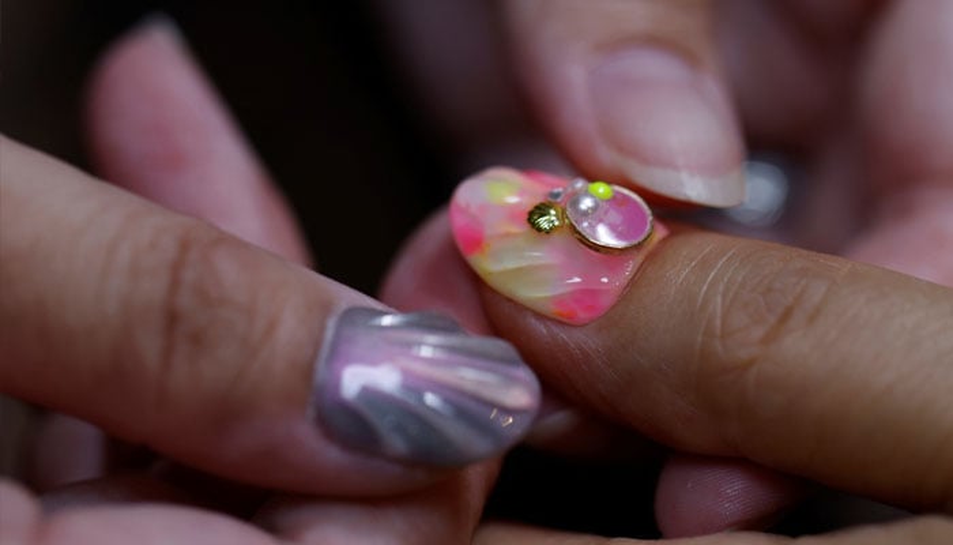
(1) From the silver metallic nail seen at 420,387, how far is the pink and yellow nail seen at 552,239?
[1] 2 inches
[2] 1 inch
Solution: [2]
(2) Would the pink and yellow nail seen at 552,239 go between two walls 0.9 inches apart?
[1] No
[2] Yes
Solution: [2]
